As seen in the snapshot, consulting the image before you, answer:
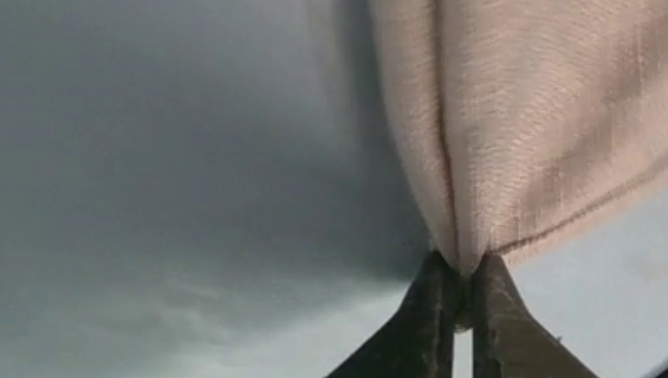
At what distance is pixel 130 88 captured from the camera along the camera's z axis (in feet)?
0.307

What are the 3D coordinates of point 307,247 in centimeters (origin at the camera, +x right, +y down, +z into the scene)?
(-0.4, 1.0, 12.7)

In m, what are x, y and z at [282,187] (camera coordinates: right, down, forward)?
(-0.007, 0.000, 0.115)

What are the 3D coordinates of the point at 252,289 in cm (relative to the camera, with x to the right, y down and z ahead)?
(-1.3, 1.7, 12.7)

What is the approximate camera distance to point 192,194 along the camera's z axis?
0.354 ft

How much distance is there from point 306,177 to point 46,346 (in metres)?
0.044

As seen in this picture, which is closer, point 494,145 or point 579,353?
point 494,145

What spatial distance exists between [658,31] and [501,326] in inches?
3.09

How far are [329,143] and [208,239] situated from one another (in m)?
0.023

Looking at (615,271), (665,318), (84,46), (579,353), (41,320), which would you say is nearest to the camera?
(84,46)

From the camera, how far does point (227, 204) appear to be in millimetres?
112

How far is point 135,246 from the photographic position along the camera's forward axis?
0.359 ft

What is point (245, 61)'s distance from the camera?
0.321 feet

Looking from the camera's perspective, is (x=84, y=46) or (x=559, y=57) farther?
(x=559, y=57)

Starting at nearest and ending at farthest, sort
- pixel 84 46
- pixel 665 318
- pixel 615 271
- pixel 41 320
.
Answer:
pixel 84 46, pixel 41 320, pixel 615 271, pixel 665 318

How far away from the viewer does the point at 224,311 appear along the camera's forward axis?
0.127m

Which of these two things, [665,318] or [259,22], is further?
[665,318]

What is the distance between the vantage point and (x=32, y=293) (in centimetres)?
10.7

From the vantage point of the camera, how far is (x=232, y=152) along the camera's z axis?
106mm

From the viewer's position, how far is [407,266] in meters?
0.144

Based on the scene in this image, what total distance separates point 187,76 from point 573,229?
4.16 inches

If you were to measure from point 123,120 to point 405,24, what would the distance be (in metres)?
0.040

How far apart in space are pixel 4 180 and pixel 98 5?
2.5 cm
